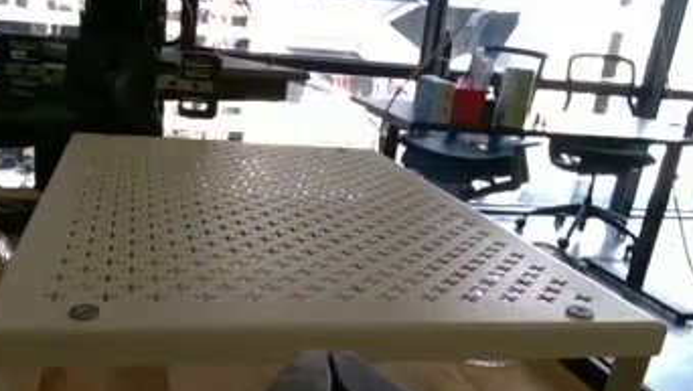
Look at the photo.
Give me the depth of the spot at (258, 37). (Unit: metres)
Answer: 3.43 metres.
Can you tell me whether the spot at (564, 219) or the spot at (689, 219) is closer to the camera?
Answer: The spot at (564, 219).
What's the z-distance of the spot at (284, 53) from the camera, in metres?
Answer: 3.49 metres.
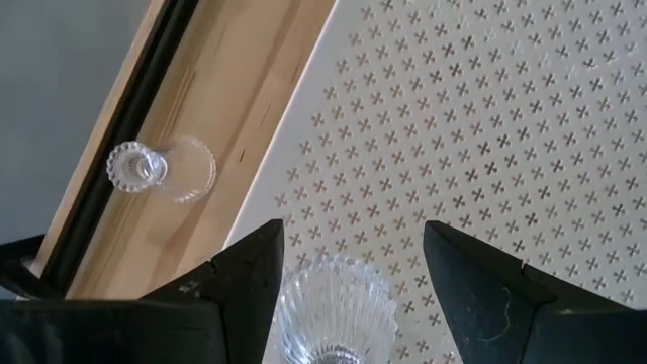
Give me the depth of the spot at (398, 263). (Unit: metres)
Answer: 0.18 metres.
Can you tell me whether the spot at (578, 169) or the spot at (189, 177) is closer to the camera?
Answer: The spot at (578, 169).
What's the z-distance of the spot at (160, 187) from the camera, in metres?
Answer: 0.33 metres.
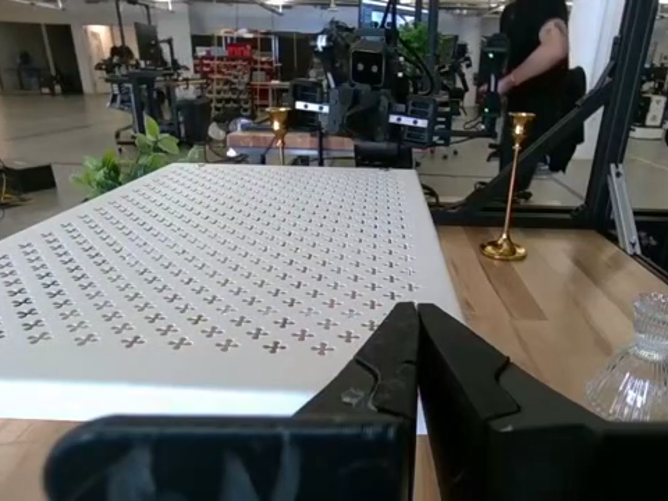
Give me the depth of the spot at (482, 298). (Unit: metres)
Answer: 0.49 metres.
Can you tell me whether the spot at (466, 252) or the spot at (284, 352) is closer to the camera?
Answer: The spot at (284, 352).
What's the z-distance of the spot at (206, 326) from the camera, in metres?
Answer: 0.15 metres.
